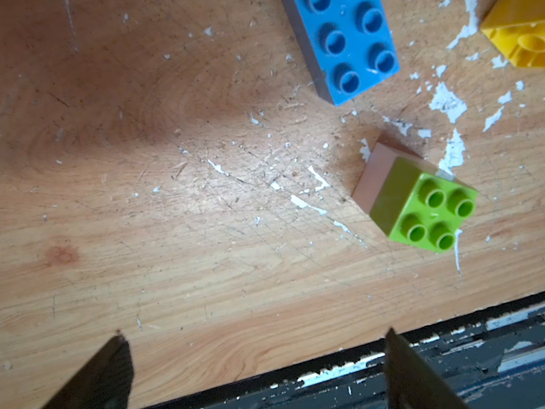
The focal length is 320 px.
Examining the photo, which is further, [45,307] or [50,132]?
[45,307]

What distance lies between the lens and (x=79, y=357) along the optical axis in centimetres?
19.1

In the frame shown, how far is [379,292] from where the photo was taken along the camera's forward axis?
0.22 metres

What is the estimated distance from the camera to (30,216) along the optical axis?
0.488 ft

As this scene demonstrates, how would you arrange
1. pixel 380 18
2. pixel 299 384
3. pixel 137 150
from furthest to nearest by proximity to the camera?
1. pixel 299 384
2. pixel 137 150
3. pixel 380 18

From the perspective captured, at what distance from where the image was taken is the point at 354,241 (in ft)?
0.65

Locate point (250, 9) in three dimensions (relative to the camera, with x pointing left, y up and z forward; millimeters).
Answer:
(9, 78, 131)

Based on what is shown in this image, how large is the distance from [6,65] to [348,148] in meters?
0.16

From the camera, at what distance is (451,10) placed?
15.0 centimetres

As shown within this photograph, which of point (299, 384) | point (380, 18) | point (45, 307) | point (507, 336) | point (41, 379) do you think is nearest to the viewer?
point (380, 18)

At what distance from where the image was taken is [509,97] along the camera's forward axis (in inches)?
6.96

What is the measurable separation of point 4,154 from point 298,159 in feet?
0.44

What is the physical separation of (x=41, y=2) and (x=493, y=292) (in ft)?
0.99

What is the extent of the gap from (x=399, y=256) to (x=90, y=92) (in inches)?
7.42

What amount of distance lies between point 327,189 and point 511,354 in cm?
22.3

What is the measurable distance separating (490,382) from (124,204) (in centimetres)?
31.4

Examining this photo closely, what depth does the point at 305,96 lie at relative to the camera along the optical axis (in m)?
0.15

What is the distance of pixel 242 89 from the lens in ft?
0.47

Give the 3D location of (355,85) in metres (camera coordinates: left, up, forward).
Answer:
(-0.034, 0.047, 0.133)

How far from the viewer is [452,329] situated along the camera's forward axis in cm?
25.5

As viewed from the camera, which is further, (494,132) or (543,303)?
(543,303)

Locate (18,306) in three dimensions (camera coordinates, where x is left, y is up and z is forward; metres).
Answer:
(0.134, -0.050, 0.168)

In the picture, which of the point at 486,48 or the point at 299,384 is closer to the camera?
the point at 486,48
